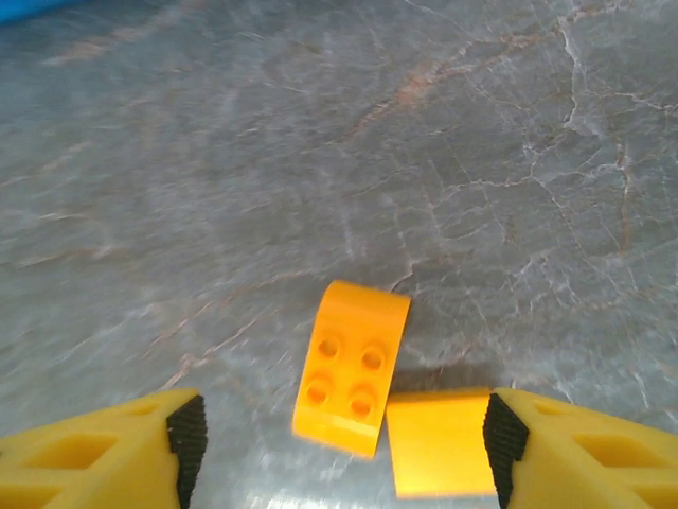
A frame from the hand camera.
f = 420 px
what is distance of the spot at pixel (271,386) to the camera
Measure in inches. 6.8
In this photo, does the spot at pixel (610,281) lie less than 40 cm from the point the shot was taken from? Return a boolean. true
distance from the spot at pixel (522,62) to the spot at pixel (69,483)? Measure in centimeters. 18.7
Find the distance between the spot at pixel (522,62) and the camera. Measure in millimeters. 164
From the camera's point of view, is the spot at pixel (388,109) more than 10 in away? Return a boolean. false
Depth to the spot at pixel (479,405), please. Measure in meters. 0.142
